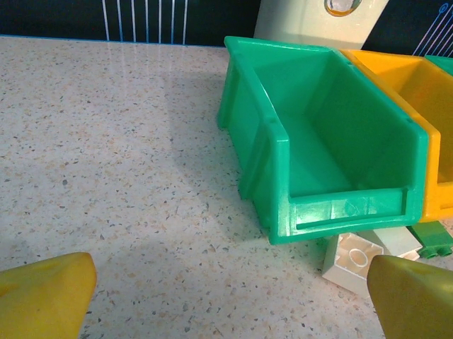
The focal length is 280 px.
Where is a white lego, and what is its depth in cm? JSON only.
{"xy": [350, 254], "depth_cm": 18.5}
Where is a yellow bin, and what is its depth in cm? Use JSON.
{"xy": [414, 82], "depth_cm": 31.6}
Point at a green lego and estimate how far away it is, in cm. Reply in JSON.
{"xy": [432, 234], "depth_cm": 21.5}
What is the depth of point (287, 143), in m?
0.162
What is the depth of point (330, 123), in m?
0.276
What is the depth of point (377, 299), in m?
0.087
